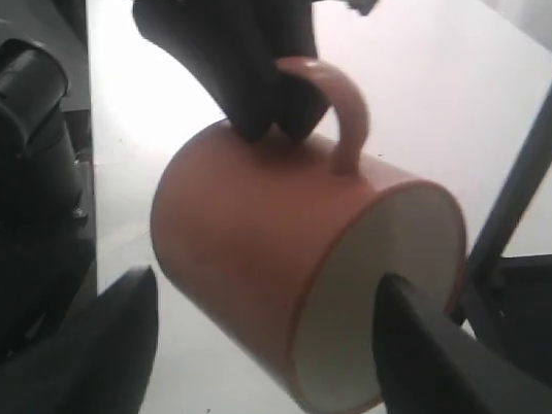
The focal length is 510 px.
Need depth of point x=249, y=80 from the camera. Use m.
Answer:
The depth is 0.149 m.
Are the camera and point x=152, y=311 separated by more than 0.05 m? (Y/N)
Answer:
Y
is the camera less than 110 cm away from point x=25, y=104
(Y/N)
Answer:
Y
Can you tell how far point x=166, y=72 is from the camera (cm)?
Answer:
I'd estimate 71.4 cm.
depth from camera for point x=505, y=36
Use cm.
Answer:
The camera is 86.4 cm from point x=505, y=36.
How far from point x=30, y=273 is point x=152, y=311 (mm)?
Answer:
About 421 mm apart.
